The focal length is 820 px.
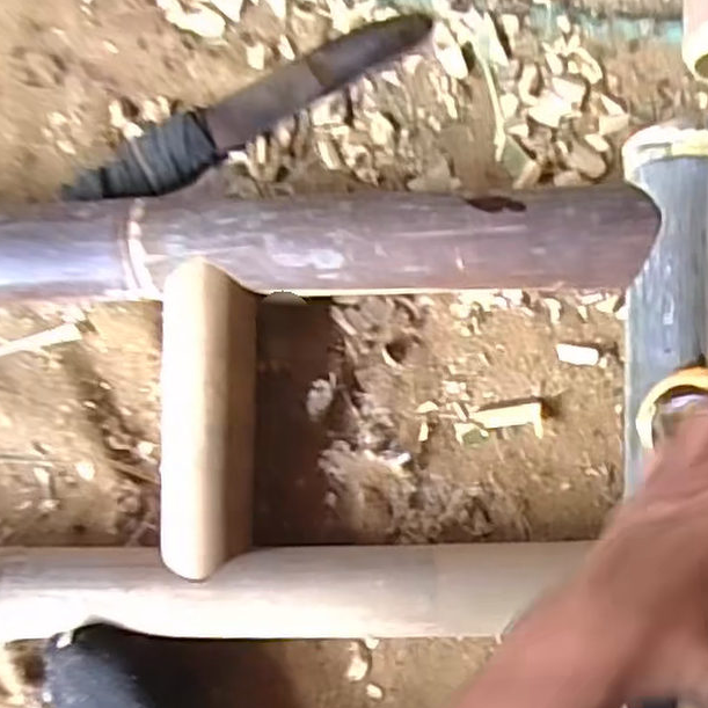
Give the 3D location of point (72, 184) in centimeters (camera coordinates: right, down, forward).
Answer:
(-17.6, -10.5, 57.4)

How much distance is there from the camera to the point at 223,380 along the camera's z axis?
51.2 cm

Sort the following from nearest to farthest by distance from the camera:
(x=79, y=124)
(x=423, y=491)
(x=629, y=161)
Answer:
(x=629, y=161) → (x=423, y=491) → (x=79, y=124)

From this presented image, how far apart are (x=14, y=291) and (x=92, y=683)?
0.797 feet

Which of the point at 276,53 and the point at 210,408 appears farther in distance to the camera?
the point at 276,53

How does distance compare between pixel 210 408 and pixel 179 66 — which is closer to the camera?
pixel 210 408

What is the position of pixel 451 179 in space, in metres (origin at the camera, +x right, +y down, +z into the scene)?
(0.067, -0.113, 0.556)

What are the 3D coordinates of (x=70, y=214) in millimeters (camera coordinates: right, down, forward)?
(-164, -79, 528)

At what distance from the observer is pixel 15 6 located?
614 millimetres

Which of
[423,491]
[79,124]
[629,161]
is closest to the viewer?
[629,161]

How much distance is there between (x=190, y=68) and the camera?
58.7 cm

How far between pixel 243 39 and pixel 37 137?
15.4cm

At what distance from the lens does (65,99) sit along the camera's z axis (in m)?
0.602

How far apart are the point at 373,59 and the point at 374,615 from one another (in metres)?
0.359

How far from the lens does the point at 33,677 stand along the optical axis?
55.3 centimetres

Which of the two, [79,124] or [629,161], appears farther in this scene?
[79,124]

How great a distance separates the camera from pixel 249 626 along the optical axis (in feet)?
1.556

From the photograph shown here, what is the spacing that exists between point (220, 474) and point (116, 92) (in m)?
0.271

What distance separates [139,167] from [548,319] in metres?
0.282

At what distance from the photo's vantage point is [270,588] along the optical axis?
48.5 cm

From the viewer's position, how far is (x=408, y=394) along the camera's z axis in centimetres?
54.5

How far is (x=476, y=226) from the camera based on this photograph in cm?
48.7

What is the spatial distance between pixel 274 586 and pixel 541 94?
0.356 m
